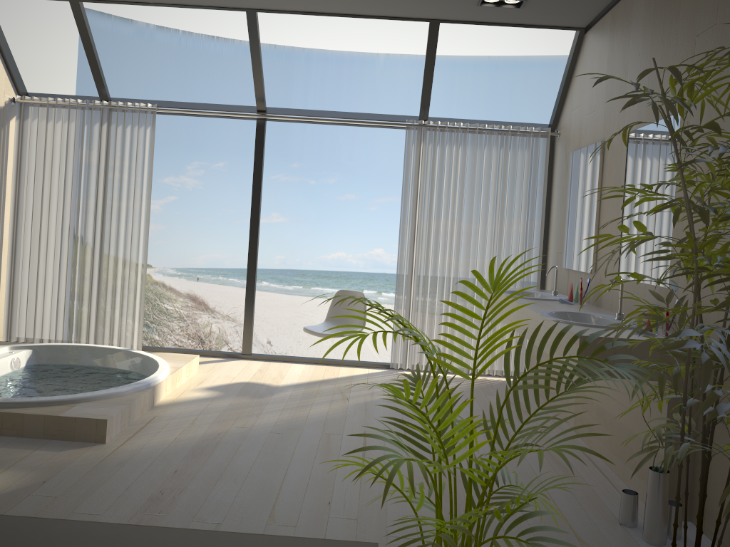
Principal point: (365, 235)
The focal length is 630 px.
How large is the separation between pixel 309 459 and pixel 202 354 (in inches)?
97.1

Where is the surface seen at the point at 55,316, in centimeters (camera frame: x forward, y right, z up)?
(533, -261, -68)

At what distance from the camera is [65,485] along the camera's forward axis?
2.69 metres

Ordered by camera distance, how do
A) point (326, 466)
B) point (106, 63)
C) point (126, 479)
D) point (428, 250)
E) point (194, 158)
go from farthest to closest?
point (194, 158) > point (106, 63) > point (428, 250) > point (326, 466) > point (126, 479)

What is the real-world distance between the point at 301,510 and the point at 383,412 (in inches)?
60.1

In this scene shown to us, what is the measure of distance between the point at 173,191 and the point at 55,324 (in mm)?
9812

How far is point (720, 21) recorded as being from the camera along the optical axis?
2.76 metres

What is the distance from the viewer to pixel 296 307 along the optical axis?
1562 cm

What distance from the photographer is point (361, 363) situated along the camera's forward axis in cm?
535

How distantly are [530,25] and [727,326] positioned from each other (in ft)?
9.34

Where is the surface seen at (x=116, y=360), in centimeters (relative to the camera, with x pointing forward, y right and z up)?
(471, -185, -93)

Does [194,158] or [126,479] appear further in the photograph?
[194,158]

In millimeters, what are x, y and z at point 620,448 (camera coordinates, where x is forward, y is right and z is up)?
(3200, 1296, -1079)

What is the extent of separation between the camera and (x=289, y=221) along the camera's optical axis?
15572 mm

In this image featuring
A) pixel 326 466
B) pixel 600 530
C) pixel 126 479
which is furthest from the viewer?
pixel 326 466

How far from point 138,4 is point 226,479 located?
3.55 meters

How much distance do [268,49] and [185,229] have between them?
4816mm

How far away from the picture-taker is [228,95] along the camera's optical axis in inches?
598

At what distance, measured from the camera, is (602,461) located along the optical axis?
3423mm

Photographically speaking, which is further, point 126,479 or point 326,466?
point 326,466

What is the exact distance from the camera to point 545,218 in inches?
209

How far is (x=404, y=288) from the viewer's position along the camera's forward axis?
5260 mm

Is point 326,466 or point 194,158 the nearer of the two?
point 326,466
